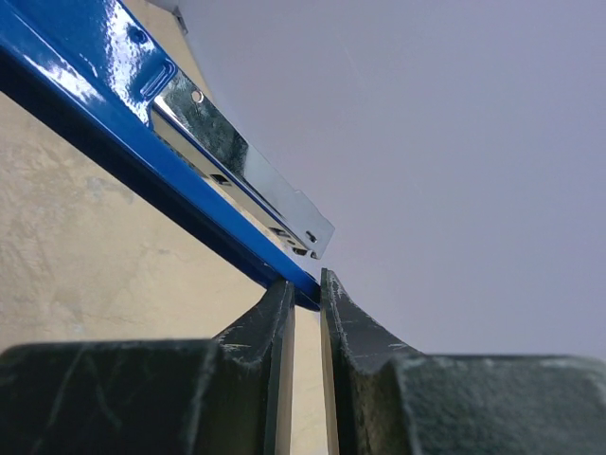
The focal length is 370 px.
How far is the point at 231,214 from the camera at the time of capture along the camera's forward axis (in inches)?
4.26

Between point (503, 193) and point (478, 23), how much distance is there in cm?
23.0

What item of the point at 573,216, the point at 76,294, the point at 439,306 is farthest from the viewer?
the point at 439,306

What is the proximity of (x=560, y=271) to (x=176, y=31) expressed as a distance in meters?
0.728

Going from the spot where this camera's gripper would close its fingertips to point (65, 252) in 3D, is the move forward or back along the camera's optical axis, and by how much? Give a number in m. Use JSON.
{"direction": "forward", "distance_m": 0.197}

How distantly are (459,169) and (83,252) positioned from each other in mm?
478

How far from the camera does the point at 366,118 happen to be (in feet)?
1.897

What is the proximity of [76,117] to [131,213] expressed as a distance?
0.377 metres

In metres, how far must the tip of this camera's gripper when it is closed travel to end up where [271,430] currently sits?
0.088

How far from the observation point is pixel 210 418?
31 mm

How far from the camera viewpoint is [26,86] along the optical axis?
74 millimetres

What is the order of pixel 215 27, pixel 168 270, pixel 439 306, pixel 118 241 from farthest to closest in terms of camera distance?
1. pixel 215 27
2. pixel 439 306
3. pixel 168 270
4. pixel 118 241

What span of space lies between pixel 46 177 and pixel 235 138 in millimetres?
336

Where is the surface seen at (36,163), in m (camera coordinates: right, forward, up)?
(-0.268, 0.359, 0.068)

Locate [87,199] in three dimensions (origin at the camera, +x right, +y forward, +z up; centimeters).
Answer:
(-23.4, 38.7, 3.5)

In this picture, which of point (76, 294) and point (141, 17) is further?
point (141, 17)

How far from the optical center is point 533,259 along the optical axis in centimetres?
50.2

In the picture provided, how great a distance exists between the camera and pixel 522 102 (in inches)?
18.97

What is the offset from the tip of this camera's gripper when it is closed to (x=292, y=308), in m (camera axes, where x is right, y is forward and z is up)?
(-0.004, -0.049, -0.002)

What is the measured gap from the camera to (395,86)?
553 mm

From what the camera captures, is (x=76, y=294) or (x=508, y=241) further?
(x=508, y=241)

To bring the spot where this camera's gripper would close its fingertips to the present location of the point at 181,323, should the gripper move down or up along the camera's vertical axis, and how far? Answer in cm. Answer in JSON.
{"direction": "down", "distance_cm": 8.3}

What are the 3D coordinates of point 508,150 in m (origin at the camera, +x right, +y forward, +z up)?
(0.267, 0.497, 0.111)

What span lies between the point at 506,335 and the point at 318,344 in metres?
0.279

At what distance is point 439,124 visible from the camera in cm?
53.2

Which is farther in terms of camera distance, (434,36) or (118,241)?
(434,36)

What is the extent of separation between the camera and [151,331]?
38.2cm
